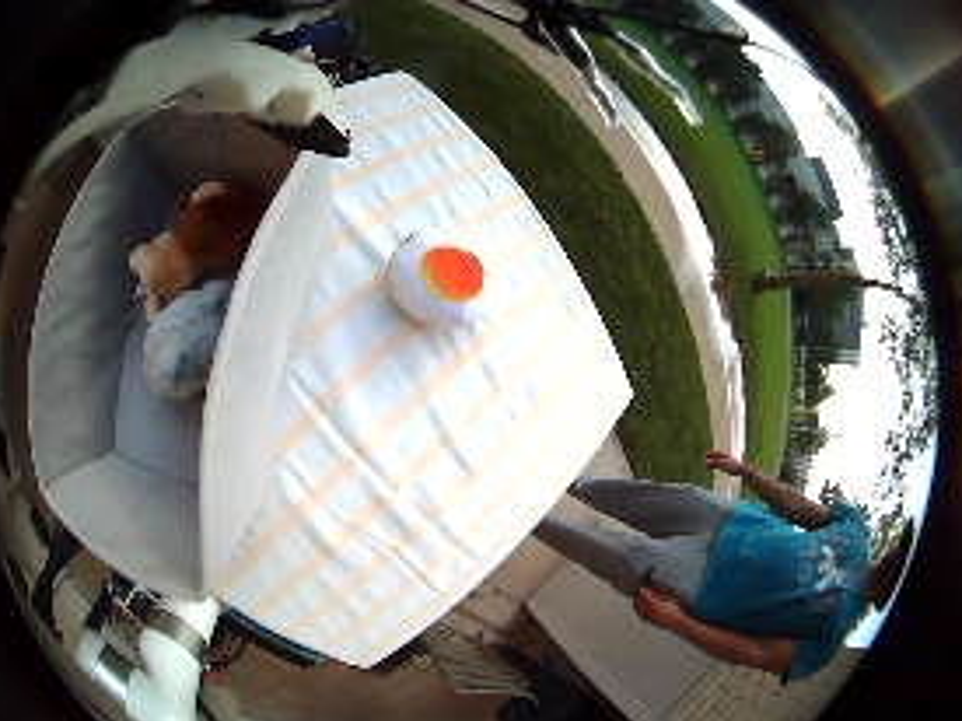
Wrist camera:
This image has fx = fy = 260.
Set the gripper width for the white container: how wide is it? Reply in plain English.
Approximately 89 mm.
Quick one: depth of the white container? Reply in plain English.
About 234 mm.
